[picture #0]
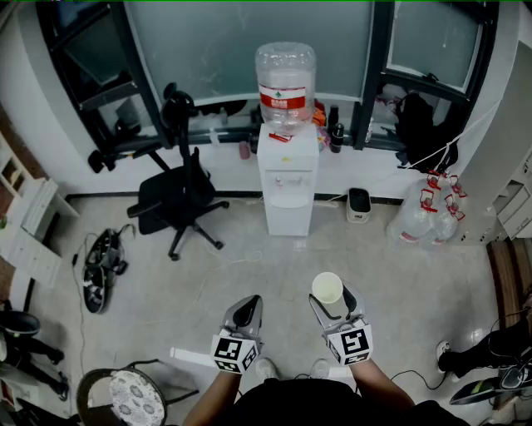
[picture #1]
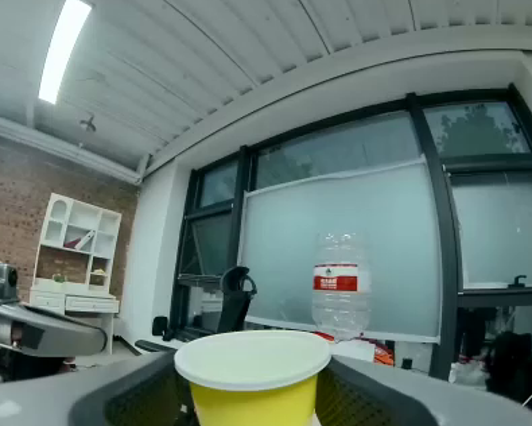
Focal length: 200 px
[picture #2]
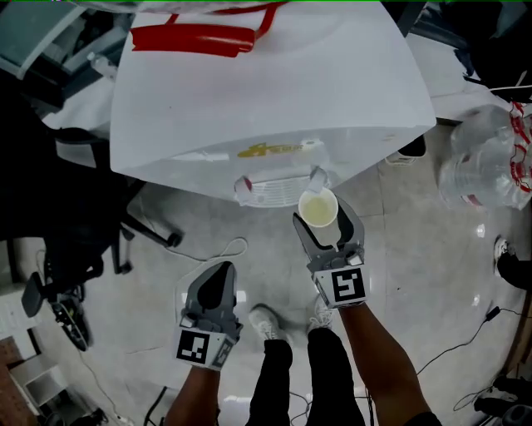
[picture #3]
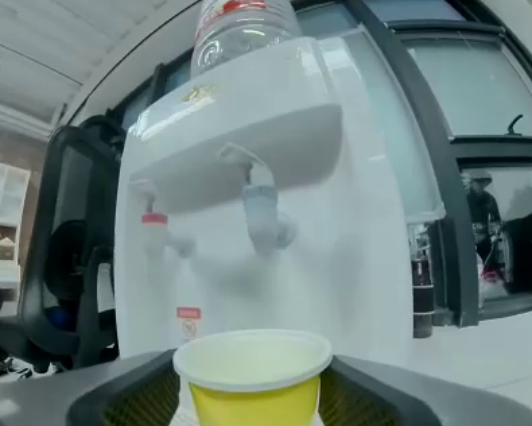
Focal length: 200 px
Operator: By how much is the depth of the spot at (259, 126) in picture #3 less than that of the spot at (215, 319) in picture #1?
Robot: 5.7 ft.
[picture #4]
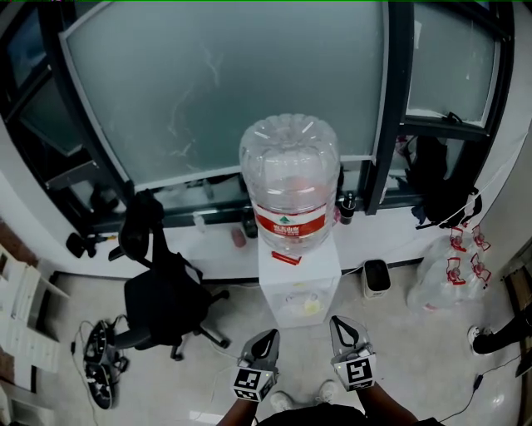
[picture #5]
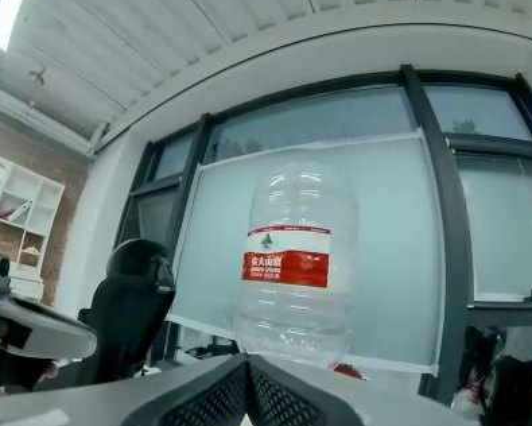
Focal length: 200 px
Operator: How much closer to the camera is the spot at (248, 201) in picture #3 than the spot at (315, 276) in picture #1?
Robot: 2.1 ft.
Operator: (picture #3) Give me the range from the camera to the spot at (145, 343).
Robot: About 0.6 ft.
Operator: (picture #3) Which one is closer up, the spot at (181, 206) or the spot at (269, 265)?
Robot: The spot at (269, 265).
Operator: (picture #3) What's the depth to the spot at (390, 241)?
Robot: About 0.4 ft.
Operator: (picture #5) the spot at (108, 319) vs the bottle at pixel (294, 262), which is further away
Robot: The spot at (108, 319).
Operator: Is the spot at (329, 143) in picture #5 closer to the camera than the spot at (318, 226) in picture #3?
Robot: No.
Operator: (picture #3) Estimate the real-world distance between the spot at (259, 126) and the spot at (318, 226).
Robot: About 0.3 ft.
